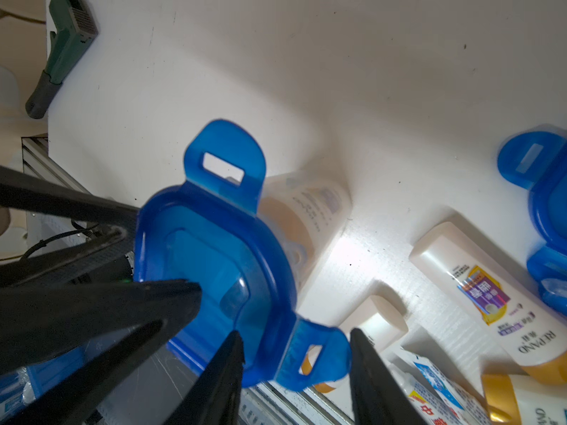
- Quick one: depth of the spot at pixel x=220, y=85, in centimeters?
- The spot at pixel x=220, y=85 sits 23.9 centimeters from the camera.
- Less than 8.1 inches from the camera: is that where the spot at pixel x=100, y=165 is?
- No
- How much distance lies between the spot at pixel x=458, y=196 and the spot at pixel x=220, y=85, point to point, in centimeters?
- Measured in 3D, the distance from the spot at pixel x=458, y=196 to the spot at pixel x=220, y=85 is 23.1 centimeters.
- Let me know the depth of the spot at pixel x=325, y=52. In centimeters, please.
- The distance from the camera to the spot at pixel x=325, y=52 is 19.1 centimeters.
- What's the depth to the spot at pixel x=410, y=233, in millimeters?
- From the lens, the spot at pixel x=410, y=233 is about 194 millimeters away.
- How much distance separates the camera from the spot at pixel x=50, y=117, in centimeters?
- The distance between the lens and the spot at pixel x=50, y=117 is 39.3 centimeters.
